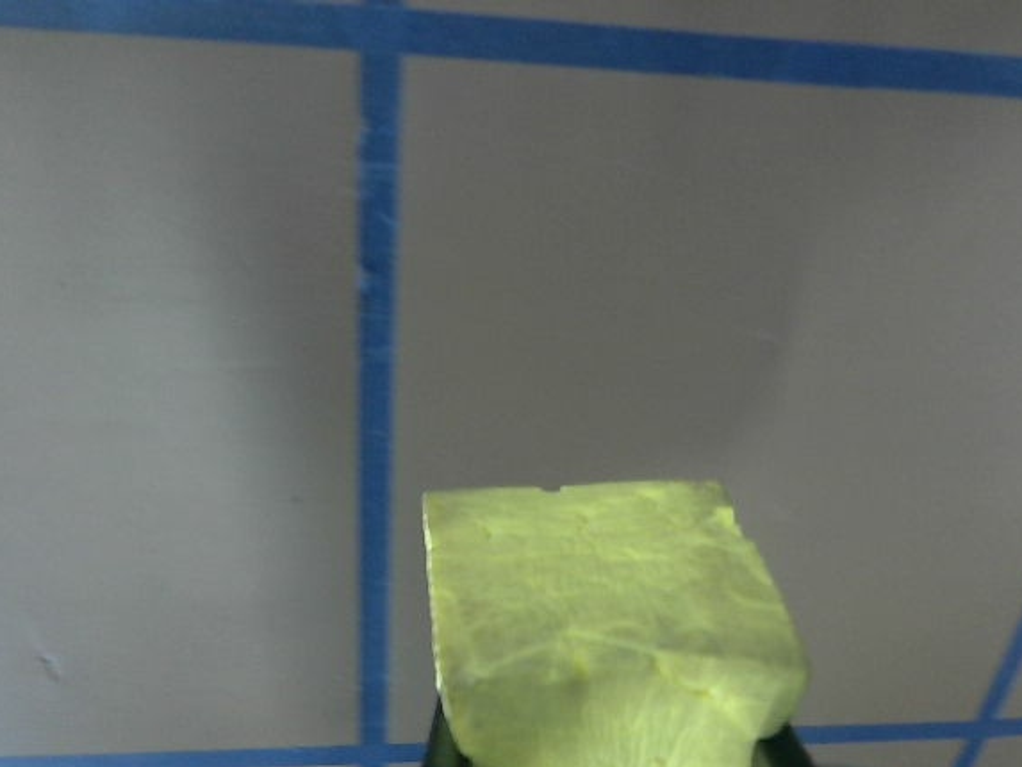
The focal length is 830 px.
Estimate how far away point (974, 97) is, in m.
0.214
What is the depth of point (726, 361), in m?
0.242
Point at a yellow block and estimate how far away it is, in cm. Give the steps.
Pixel: (621, 655)
Opposite edges: (439, 680), (804, 663)
Apparent size = √((804 - 439)² + (680 - 663)²) = 365 px
Actual size ≈ 5.6 cm
Depth = focal length × actual size / apparent size = 830 × 5.6 / 365 = 12.7 cm
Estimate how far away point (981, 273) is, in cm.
23.8
